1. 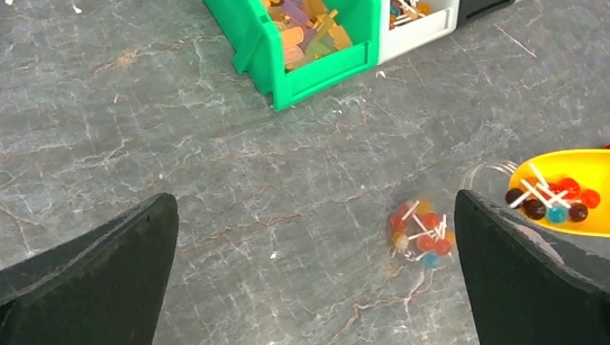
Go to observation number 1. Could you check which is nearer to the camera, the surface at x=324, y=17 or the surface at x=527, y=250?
surface at x=527, y=250

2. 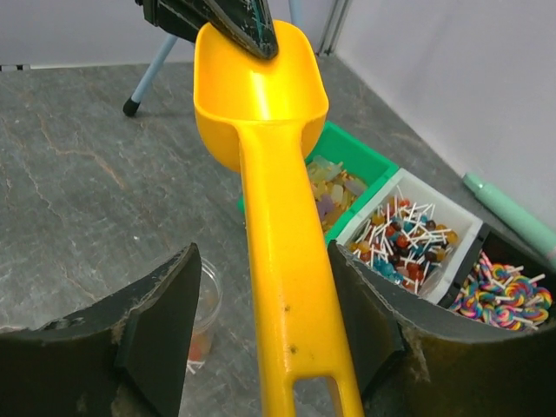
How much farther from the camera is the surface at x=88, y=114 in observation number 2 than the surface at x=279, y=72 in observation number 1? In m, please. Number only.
0.164

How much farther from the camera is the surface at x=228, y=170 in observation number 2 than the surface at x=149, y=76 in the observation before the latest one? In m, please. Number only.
0.134

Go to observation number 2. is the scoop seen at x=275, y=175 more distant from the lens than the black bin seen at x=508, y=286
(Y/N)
N.

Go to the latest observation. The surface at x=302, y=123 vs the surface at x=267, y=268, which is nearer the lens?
surface at x=267, y=268

